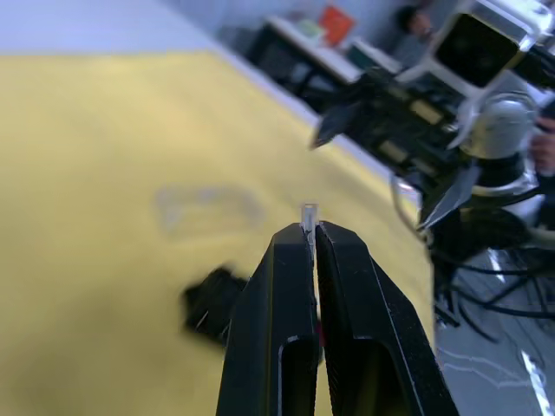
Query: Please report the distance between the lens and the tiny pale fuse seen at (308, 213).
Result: It's roughly 0.100 m from the lens.
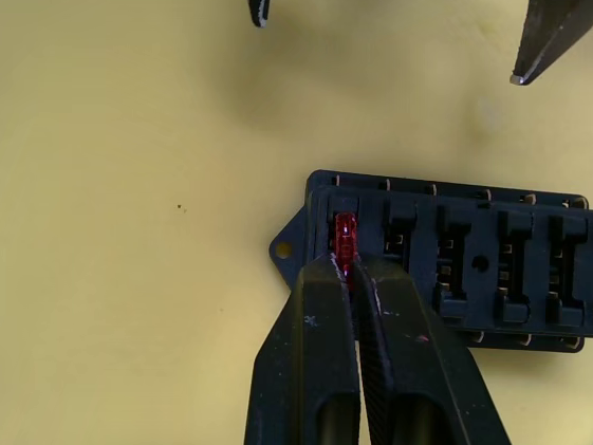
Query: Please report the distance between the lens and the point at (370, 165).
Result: It's roughly 0.131 m from the lens.
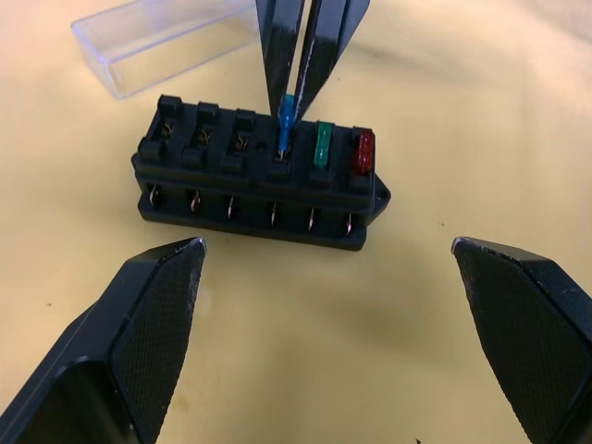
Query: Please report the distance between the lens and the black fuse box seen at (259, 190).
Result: It's roughly 0.133 m from the lens.
